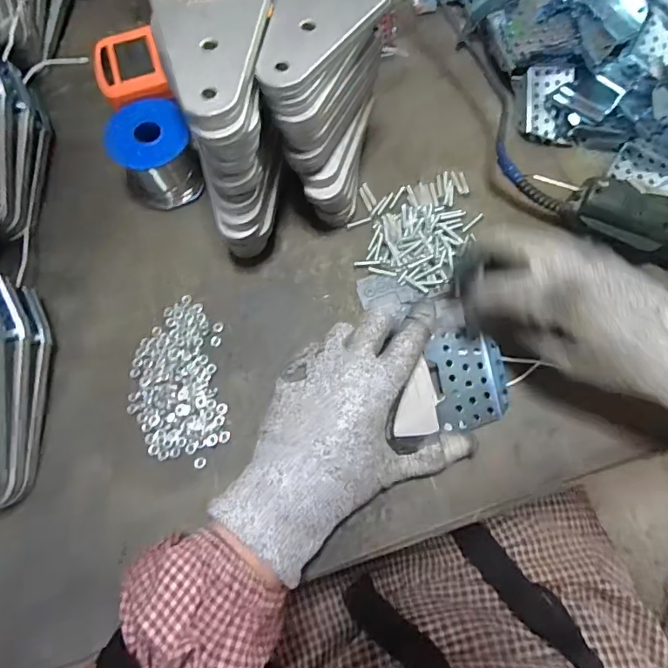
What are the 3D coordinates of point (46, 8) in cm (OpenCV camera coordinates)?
(-27.1, -30.9, 41.4)

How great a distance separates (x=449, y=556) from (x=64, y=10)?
67.5 centimetres

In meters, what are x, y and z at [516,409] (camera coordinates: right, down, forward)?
(0.127, 0.047, 0.348)

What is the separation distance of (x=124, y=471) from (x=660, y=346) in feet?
1.078

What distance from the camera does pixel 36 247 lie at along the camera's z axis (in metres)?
0.383

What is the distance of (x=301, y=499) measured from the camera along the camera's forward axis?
0.291 meters

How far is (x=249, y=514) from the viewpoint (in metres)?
0.286

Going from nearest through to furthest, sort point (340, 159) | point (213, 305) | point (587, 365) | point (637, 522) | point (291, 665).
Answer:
point (587, 365)
point (340, 159)
point (213, 305)
point (291, 665)
point (637, 522)

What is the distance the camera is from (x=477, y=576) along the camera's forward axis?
513 mm

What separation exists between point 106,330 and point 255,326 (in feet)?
0.362

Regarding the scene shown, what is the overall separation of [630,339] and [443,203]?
0.602 ft

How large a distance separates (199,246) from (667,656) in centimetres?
53.7

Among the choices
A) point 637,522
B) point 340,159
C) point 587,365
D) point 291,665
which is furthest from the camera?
point 637,522

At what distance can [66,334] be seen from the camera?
0.365 meters

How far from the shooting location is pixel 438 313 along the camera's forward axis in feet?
1.192

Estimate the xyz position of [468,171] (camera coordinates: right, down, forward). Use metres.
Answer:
(0.116, -0.144, 0.397)

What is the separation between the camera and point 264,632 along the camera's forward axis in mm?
279

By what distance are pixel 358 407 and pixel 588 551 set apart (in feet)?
1.184

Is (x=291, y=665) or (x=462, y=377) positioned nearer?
(x=462, y=377)

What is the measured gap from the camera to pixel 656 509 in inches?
41.30

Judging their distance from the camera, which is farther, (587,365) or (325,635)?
(325,635)

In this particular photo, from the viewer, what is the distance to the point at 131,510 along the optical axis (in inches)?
13.15
